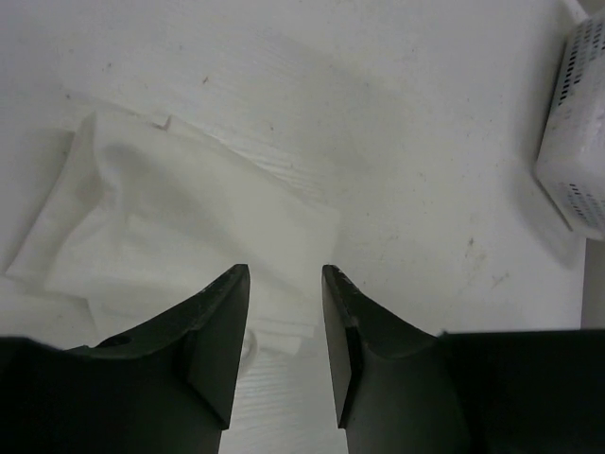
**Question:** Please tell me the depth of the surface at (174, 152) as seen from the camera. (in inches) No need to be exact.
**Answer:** 9 in

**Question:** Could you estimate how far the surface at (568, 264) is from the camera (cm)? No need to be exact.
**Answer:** 59 cm

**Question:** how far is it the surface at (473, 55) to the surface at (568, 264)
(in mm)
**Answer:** 395 mm

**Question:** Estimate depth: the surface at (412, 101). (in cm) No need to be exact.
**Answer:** 35 cm

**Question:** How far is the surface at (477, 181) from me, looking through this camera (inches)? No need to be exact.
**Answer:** 17 in

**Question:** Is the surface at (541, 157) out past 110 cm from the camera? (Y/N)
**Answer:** N

